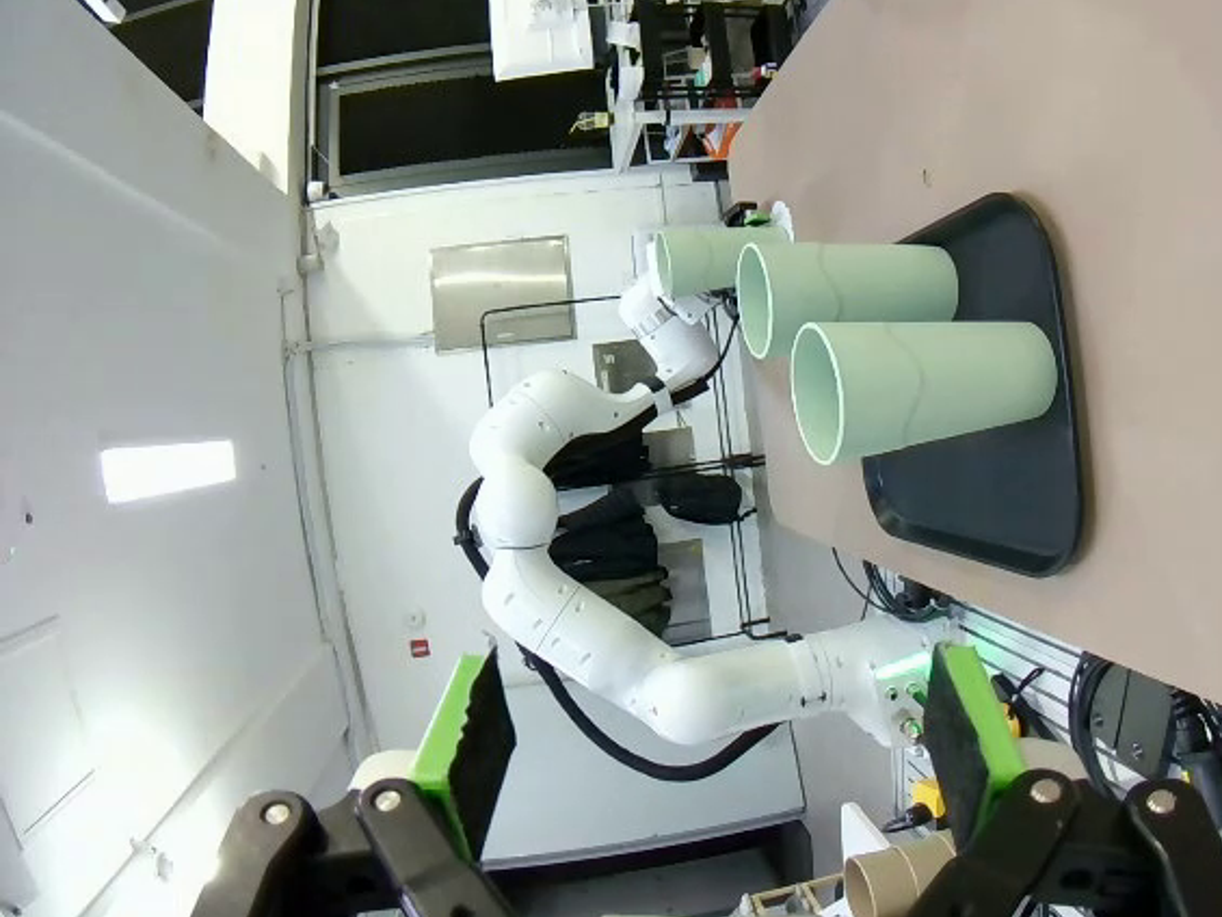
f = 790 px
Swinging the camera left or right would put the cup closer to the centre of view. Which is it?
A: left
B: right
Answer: B
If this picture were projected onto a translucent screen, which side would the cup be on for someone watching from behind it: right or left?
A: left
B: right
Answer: A
